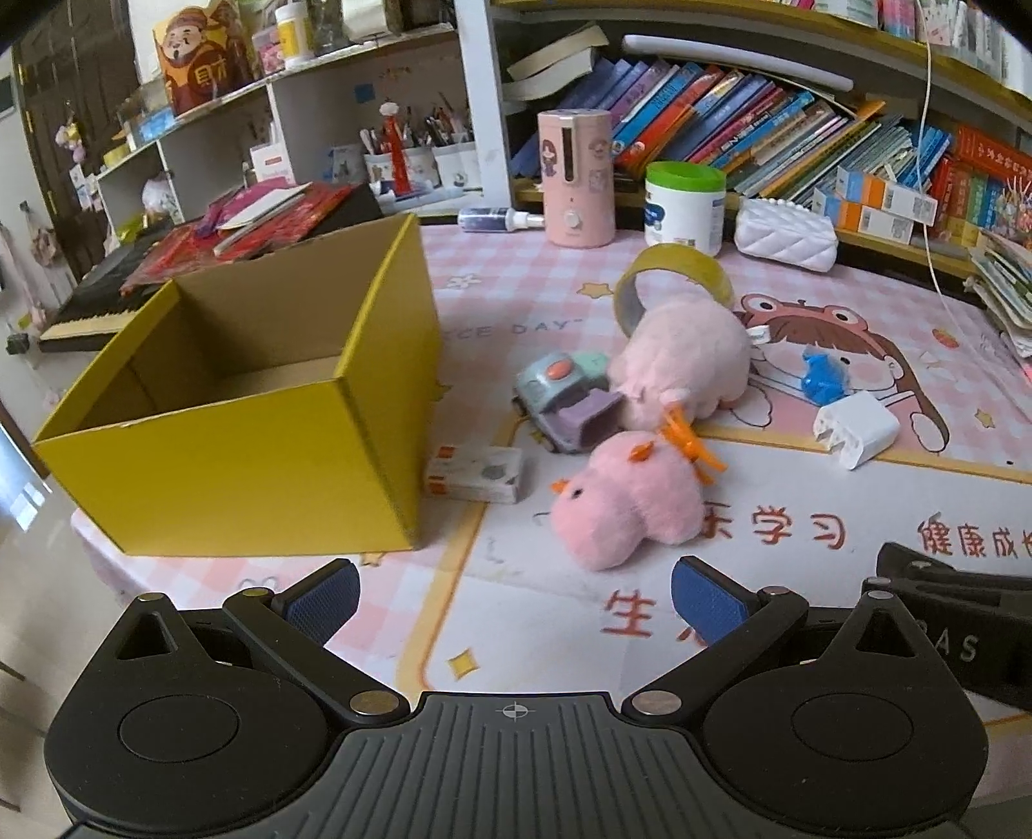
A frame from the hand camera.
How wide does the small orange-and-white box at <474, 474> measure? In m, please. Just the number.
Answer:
0.033
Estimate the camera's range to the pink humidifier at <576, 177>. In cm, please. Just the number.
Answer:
46.5
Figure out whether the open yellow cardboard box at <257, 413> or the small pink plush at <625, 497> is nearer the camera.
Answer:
open yellow cardboard box
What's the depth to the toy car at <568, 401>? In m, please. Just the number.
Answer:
0.278
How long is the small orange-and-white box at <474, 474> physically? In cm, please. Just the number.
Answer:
5.8
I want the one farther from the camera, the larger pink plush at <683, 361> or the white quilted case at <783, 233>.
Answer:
white quilted case
